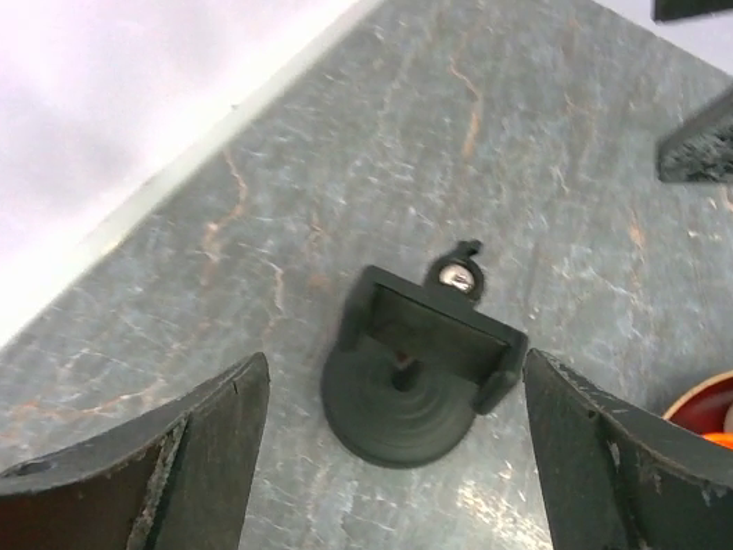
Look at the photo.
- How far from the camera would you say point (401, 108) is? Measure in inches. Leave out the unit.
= 20.1
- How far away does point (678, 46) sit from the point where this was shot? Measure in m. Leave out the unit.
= 0.590
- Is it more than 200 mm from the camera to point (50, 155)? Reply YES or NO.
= YES
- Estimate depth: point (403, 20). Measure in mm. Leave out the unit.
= 566
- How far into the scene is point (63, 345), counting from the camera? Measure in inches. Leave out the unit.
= 15.2
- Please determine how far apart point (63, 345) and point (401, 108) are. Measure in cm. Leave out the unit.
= 34.0
